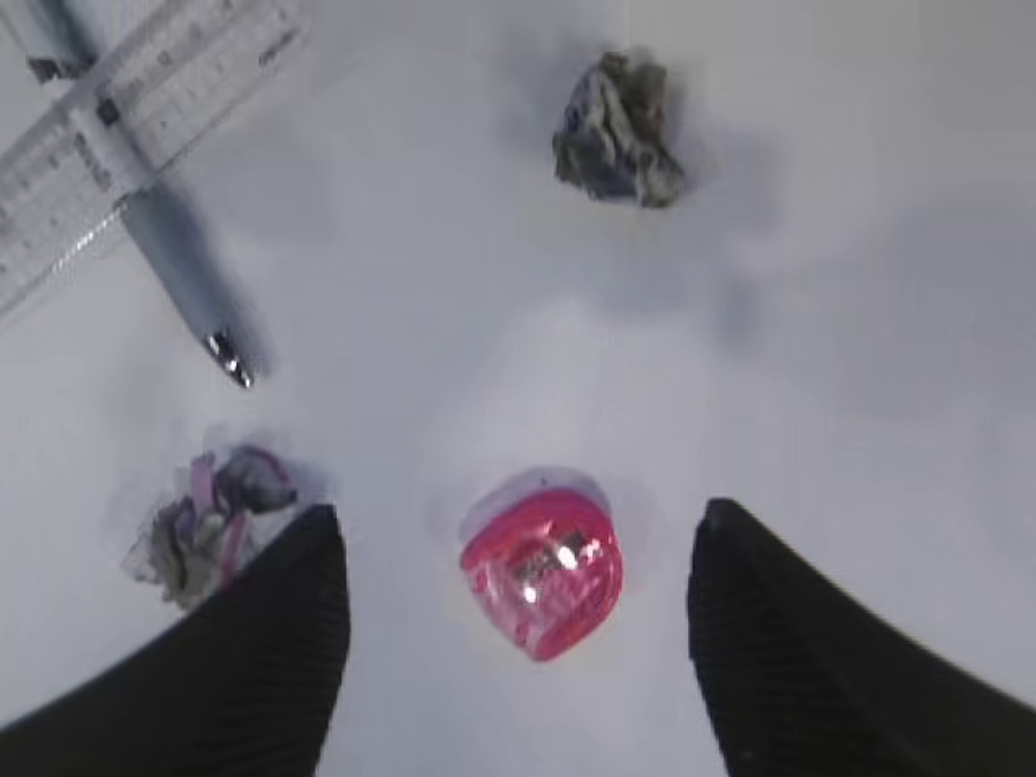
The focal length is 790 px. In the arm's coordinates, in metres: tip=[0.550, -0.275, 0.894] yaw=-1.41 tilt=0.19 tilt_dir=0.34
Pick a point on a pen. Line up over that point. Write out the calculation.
Pen: pixel (59, 52)
Going straight down, the gripper lands at: (518, 366)
Error right in the image ≈ -0.116 m
Error up in the image ≈ 0.080 m
Image right, in the arm's axes = (cos(yaw), sin(yaw)) = (cos(-1.41), sin(-1.41)) = (0.160, -0.987)
Image up, in the arm's axes = (-sin(yaw), cos(yaw)) = (0.987, 0.160)
Move = error right · image right + error up · image up = -0.116 · (0.160, -0.987) + 0.080 · (0.987, 0.160) = (0.060, 0.127) m
New position = tip + move = (0.550, -0.275) + (0.060, 0.127) = (0.610, -0.148) m
Length of the move = √(0.060² + 0.127²) = 0.140 m
Lined up to begin with (within 0.02 m)? 0.140 ≥ 0.02, so no
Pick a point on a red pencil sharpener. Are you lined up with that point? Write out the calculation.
Red pencil sharpener: pixel (541, 565)
Going straight down, the gripper lands at: (518, 366)
Error right in the image ≈ 0.006 m
Error up in the image ≈ -0.050 m
Image right, in the arm's axes = (cos(yaw), sin(yaw)) = (cos(-1.41), sin(-1.41)) = (0.160, -0.987)
Image up, in the arm's axes = (-sin(yaw), cos(yaw)) = (0.987, 0.160)
Move = error right · image right + error up · image up = 0.006 · (0.160, -0.987) + (-0.050) · (0.987, 0.160) = (-0.048, -0.014) m
New position = tip + move = (0.550, -0.275) + (-0.048, -0.014) = (0.502, -0.289) m
Length of the move = √((-0.048)² + (-0.014)²) = 0.050 m
Lined up (within 0.02 m)? 0.050 ≥ 0.02, so no
